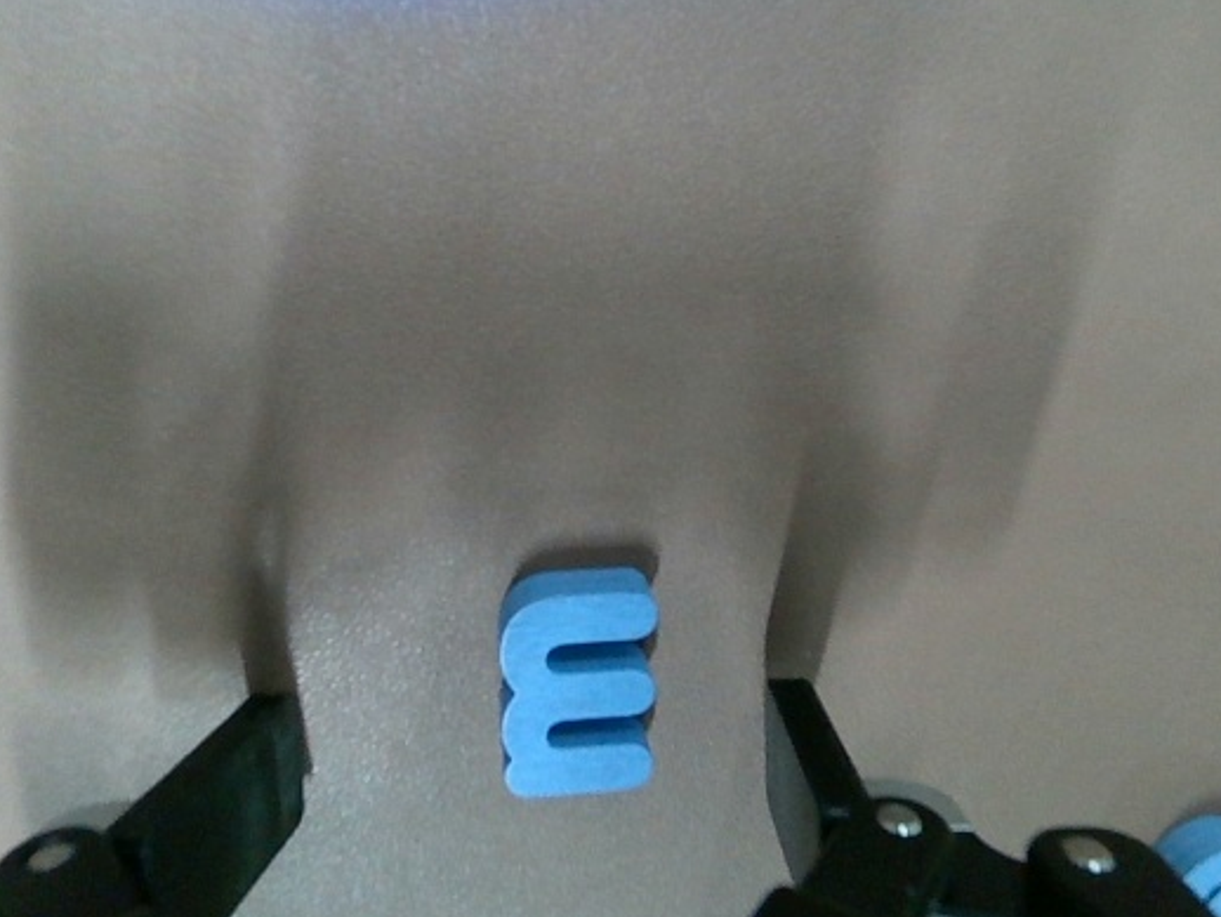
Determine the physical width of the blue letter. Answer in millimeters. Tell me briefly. The span of the blue letter from edge to edge is 23 millimeters.
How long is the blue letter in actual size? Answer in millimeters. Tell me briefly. Judging from the image, the blue letter is about 37 millimeters long.
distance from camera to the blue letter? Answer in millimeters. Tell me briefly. In this image, the depth of the blue letter is roughly 138 millimeters.
